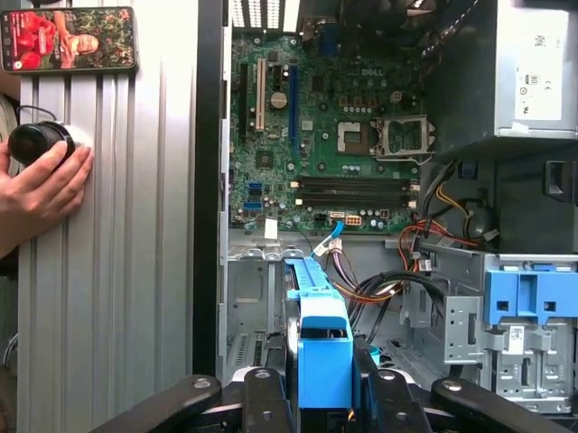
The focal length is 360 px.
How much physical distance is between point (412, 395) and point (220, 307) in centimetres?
21.2

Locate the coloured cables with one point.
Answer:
[372, 298]

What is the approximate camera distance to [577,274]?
0.310 meters

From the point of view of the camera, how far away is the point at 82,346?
45.4 centimetres

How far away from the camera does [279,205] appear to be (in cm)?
44.8

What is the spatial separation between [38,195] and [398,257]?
44.1 centimetres

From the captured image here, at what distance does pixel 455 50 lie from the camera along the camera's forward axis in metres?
0.384

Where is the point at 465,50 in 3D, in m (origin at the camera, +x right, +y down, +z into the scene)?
(0.182, -0.176, 0.365)

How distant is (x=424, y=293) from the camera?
41.6 cm

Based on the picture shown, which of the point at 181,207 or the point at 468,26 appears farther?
the point at 181,207

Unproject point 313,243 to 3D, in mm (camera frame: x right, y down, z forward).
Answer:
(32, 29, 461)

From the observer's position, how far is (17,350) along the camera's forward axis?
0.448 meters

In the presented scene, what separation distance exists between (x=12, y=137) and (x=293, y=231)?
340mm

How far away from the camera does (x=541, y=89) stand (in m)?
0.316

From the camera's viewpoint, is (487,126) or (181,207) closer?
(487,126)

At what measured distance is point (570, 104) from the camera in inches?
12.47

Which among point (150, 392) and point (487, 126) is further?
point (150, 392)

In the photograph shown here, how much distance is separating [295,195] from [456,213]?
216 mm
